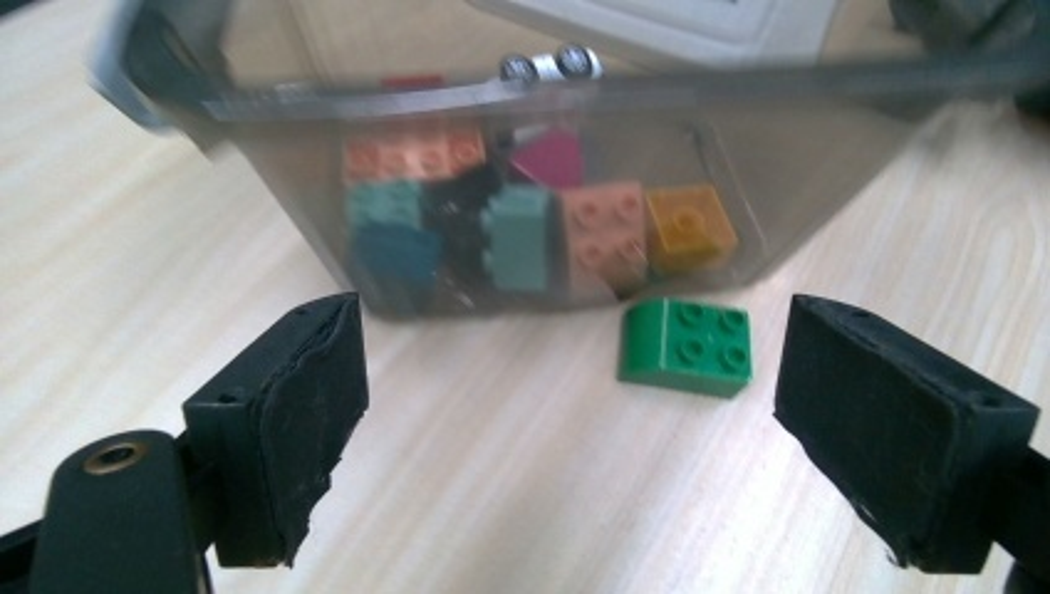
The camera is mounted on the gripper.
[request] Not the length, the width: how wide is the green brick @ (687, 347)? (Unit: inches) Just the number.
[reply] 1.4
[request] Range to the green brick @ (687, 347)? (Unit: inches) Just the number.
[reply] 8.2
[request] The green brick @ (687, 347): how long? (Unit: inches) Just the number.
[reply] 2.0
